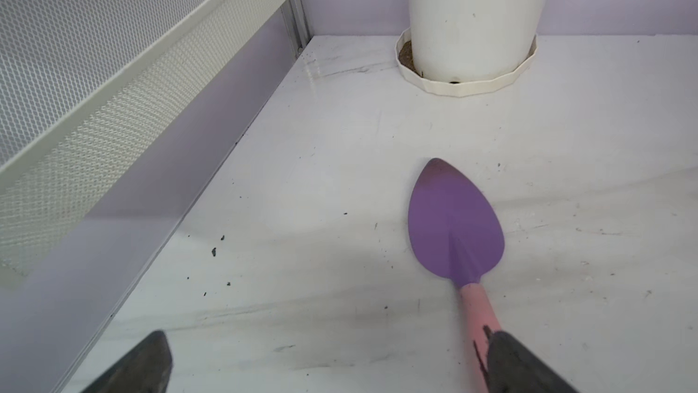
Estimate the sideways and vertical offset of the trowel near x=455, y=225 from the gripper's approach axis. right 101 mm and down 67 mm
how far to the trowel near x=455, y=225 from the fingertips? 193 mm
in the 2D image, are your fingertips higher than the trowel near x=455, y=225 no
